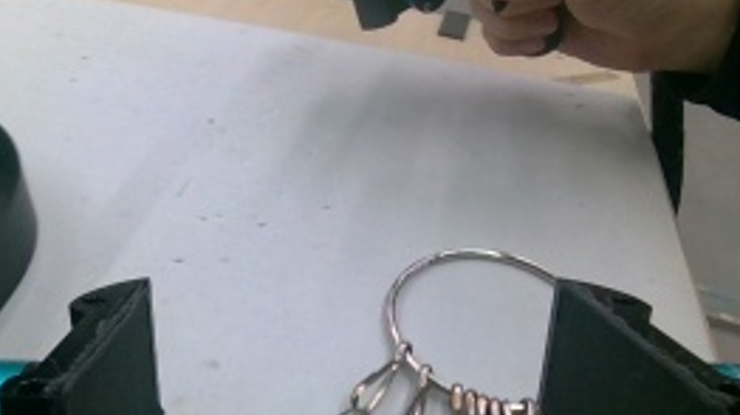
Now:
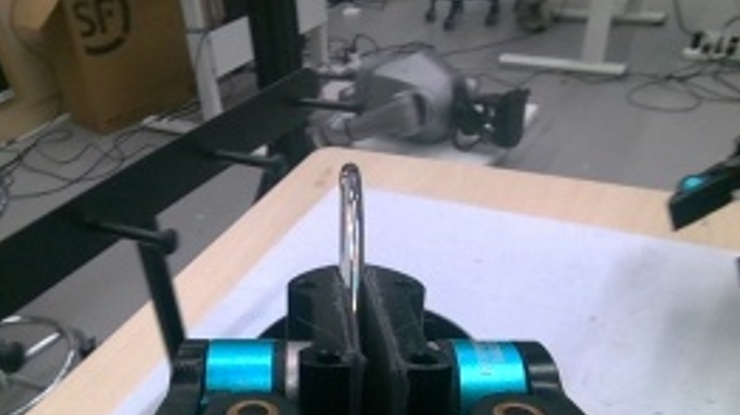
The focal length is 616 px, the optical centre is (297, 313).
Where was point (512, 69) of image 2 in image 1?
out of view
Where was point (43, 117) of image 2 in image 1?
out of view
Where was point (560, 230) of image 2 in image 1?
[202, 24]
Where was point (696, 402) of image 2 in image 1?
[310, 208]
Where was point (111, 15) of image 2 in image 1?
out of view
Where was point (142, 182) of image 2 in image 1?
out of view
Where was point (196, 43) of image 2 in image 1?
out of view
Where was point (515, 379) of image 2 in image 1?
moved
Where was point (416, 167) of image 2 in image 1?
out of view
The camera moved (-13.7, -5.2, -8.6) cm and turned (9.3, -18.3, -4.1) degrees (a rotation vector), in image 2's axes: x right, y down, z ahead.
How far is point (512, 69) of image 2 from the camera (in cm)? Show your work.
Match in image 1: out of view, so can't triangulate
Estimated depth ≈ 250.4 cm
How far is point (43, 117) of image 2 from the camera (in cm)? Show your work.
Match in image 1: out of view, so can't triangulate
Estimated depth ≈ 259.6 cm
